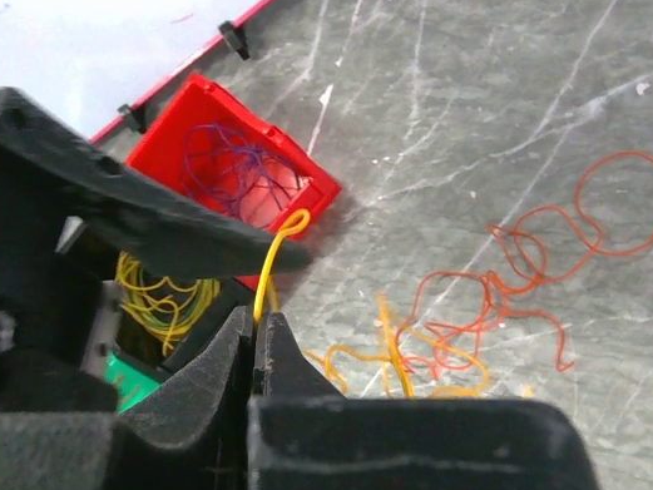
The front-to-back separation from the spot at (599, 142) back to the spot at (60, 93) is 19 centimetres.
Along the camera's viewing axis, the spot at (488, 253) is 44 centimetres out.
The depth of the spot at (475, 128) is 47 centimetres.
